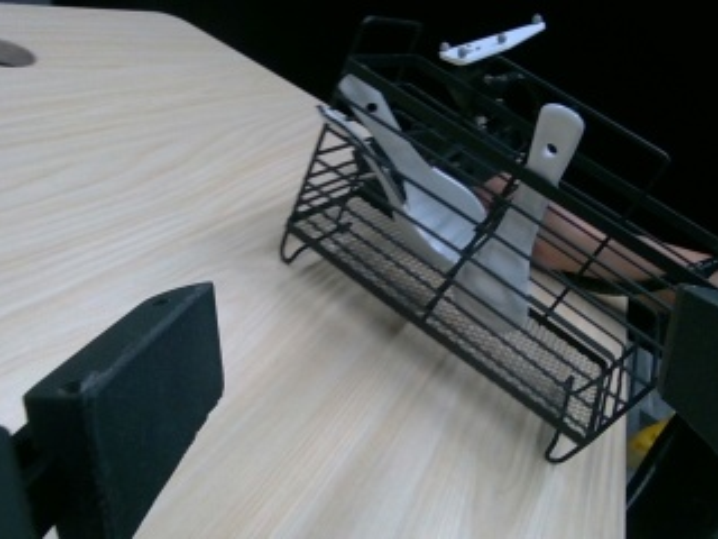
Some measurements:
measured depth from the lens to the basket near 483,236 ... 22.8 cm
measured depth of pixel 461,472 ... 23.0 cm
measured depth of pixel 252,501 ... 18.8 cm
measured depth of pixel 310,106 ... 51.8 cm
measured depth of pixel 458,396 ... 26.9 cm
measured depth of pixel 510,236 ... 21.7 cm
